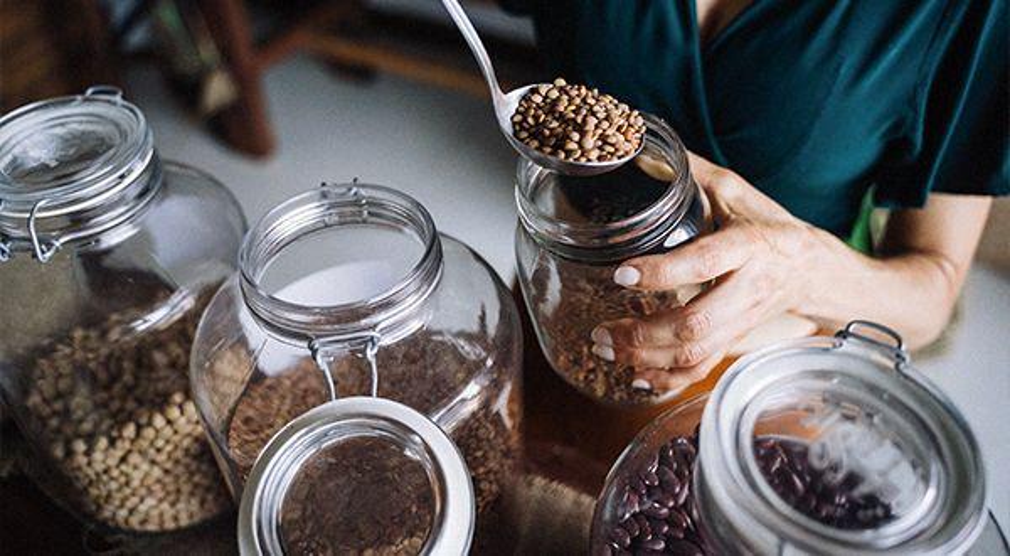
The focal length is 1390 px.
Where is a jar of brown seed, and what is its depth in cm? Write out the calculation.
Position in the image: (361, 332)
Opposite edges: (212, 302), (519, 363)
Apparent size = √((519 − 212)² + (363 − 302)²) = 313 px
Physical size ≈ 14.8 cm
Depth = focal length × physical size / apparent size = 1390 × 14.8 / 313 = 65.7 cm
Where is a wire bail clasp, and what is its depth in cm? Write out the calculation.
Position in the image: (879, 344)
Opposite edges: (845, 326), (909, 356)
Apparent size = √((909 − 845)² + (356 − 326)²) = 71 px
Physical size ≈ 2.9 cm
Depth = focal length × physical size / apparent size = 1390 × 2.9 / 71 = 56.8 cm
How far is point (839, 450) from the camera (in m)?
0.551
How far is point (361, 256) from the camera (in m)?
0.713
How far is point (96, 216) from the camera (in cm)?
67.4
